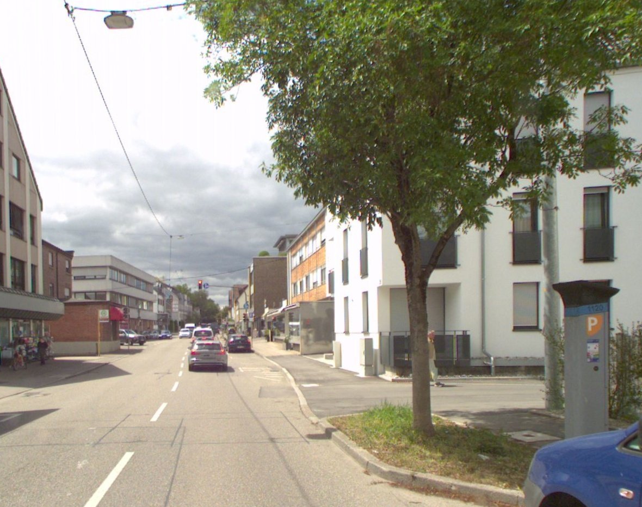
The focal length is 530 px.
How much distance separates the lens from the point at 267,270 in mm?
72684

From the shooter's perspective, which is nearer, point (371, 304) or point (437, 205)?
point (437, 205)

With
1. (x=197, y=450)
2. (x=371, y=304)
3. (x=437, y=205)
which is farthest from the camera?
(x=371, y=304)

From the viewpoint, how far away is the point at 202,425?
30.3 ft

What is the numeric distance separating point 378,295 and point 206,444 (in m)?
13.2

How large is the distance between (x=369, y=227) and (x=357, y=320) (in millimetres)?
14770

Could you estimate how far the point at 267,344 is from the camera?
1940 inches

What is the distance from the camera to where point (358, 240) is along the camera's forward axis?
22327mm

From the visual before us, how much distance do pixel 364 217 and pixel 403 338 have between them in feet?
36.2

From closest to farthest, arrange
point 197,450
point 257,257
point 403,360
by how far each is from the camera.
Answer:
point 197,450, point 403,360, point 257,257

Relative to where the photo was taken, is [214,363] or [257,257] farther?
[257,257]

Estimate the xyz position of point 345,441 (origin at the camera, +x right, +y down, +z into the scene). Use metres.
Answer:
(0.38, 2.61, 7.41)

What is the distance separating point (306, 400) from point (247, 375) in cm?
931

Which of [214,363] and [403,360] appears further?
[214,363]

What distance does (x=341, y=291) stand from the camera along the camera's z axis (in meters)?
24.8

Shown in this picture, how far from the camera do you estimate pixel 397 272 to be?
63.6 feet

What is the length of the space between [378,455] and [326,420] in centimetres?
295

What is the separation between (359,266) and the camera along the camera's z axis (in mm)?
22202

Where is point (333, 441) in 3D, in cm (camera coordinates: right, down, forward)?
(23, 274, 776)

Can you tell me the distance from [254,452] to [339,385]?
9923 mm

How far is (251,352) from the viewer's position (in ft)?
131

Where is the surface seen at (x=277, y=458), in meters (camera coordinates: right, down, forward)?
(-0.52, 2.63, 6.69)

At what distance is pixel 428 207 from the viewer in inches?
238
